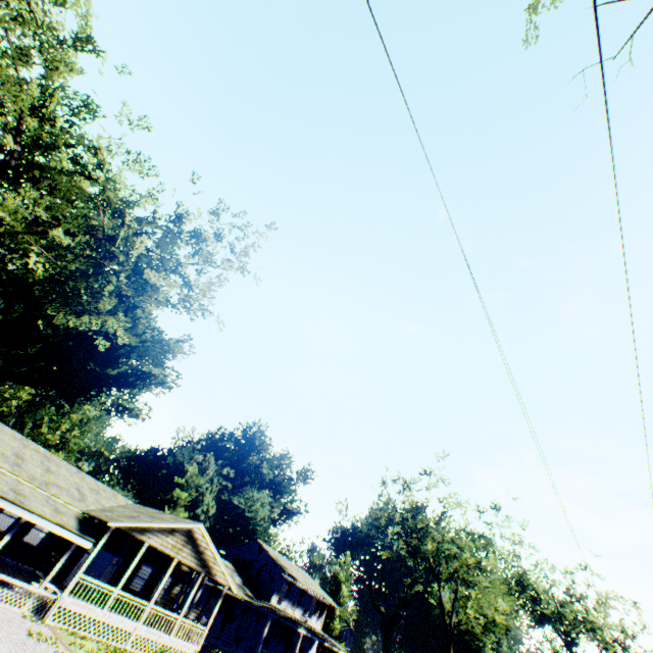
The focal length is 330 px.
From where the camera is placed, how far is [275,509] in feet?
177

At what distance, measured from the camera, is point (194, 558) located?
2225cm

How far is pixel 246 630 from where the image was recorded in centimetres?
3209

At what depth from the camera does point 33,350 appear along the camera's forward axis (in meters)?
40.6

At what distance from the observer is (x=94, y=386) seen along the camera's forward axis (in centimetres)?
4838

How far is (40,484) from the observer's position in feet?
65.3

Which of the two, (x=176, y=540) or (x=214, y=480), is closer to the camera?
(x=176, y=540)

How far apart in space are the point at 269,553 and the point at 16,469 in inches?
1138

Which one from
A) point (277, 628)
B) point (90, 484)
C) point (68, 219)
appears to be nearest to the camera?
point (68, 219)

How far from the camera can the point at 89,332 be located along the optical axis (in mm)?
45312

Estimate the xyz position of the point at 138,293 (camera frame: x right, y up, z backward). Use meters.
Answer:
(-8.28, 1.46, -14.37)

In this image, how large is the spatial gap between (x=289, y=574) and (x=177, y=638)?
58.4 ft

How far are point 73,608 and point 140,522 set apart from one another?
14.4ft

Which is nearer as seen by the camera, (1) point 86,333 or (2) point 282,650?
(2) point 282,650

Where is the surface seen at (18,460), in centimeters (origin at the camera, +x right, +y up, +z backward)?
(-1927, -840, -2045)

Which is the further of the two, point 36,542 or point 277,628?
point 277,628

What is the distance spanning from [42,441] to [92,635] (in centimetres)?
6376

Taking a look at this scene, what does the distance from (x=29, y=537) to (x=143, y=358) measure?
85.1 feet

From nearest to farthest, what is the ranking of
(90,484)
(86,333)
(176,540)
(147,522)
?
(147,522) → (176,540) → (90,484) → (86,333)

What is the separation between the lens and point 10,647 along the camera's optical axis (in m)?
11.8

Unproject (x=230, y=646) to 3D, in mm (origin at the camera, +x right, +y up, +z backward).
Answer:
(-8989, -29819, -30438)

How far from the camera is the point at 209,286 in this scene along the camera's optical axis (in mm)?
16125

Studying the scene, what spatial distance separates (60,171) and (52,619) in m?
21.5
